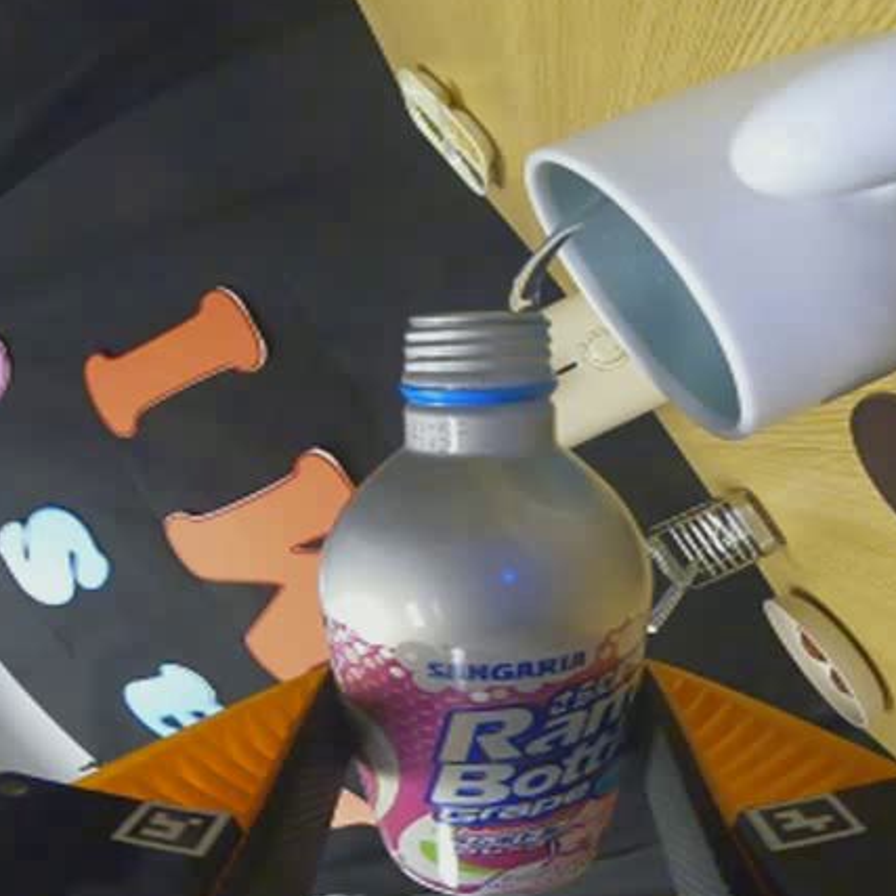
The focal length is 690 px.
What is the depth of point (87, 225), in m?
0.785
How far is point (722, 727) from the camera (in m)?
0.105
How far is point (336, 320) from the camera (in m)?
0.818
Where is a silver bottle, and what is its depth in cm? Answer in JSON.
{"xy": [483, 550], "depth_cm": 10.3}
